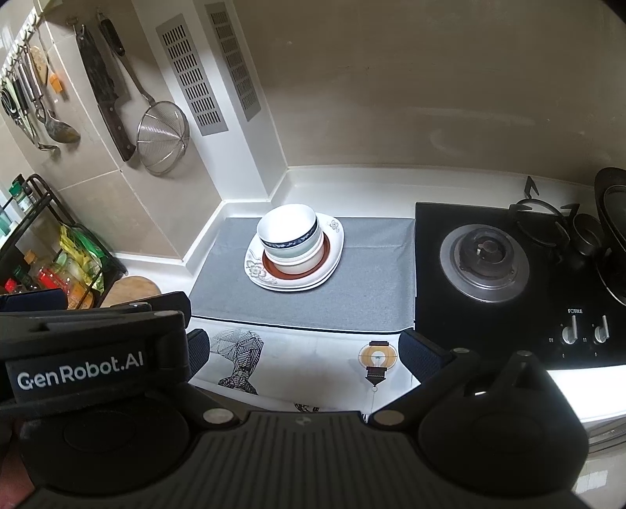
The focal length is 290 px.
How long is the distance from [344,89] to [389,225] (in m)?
0.34

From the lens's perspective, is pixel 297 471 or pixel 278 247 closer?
pixel 297 471

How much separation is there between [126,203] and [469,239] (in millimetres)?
741

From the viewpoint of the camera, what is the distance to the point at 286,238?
55.4 centimetres

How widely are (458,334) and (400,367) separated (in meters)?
0.12

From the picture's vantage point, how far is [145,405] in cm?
5.7

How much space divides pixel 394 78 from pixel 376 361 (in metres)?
0.60

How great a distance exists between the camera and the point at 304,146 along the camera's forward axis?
0.76m

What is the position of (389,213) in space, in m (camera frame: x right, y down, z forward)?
(0.204, -0.121, 0.687)

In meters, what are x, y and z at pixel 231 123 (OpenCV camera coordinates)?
(-0.167, -0.318, 0.595)

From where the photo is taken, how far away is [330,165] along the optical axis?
785 millimetres

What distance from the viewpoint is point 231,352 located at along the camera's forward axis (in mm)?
529

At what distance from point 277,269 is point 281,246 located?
8.2 cm

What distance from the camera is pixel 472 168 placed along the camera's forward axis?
25.73 inches

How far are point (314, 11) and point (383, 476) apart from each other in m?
0.72

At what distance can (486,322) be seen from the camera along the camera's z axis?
0.45 meters

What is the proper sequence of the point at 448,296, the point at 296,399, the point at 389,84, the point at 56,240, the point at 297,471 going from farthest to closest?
the point at 56,240, the point at 389,84, the point at 448,296, the point at 296,399, the point at 297,471

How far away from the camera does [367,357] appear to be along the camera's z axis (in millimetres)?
470

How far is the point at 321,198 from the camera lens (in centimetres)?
78.3

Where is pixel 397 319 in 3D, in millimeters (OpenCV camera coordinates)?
(165, 102, 499)

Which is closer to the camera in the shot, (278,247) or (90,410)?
(90,410)

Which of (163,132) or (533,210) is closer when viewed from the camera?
(163,132)

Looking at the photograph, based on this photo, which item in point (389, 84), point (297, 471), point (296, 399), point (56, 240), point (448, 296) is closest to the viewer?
point (297, 471)
